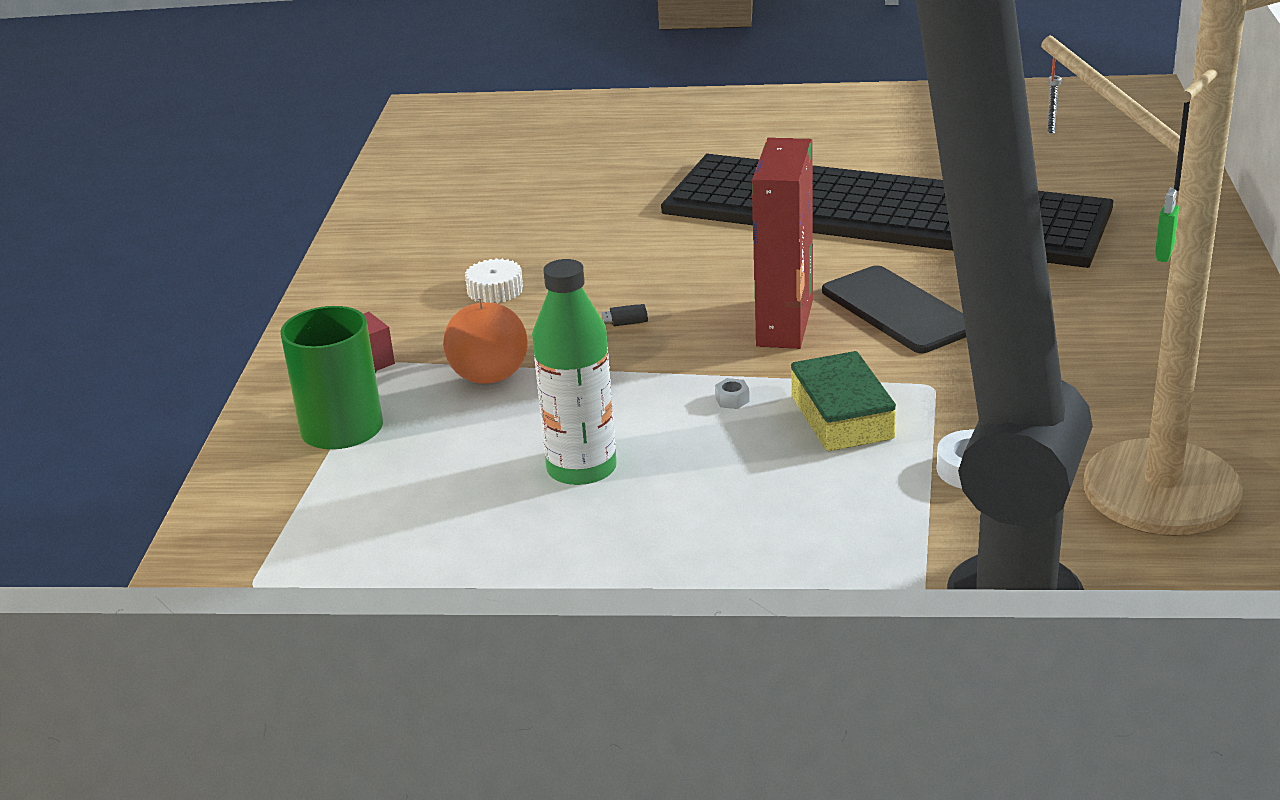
Question: please estimate depth for the plug at <1167, 227>
Give it in cm.
Answer: 103 cm

Question: Work out whether the point at <711, 207> or the box at <783, 242> is the more distant one.
Answer: the point at <711, 207>

Question: Farther one, the point at <605, 460> or the point at <666, 279>?
Answer: the point at <666, 279>

Question: Find the real distance, not the image one, between the sponge at <843, 401> and the point at <610, 328>. Give it in cm.
Answer: 28 cm

Question: Could you tell me how far apart the nut at <732, 393> and the box at <783, 242> really are, in cm?
Answer: 14 cm

Question: What is the direct line distance between the point at <605, 460> and the plug at <1167, 227>, in cm?
Answer: 49 cm

Question: Guess how far the sponge at <843, 401> is from the lens. Give it in cm.
Answer: 135 cm

Question: Farther one, the point at <1039, 338> or the nut at <732, 393>?
Answer: the nut at <732, 393>

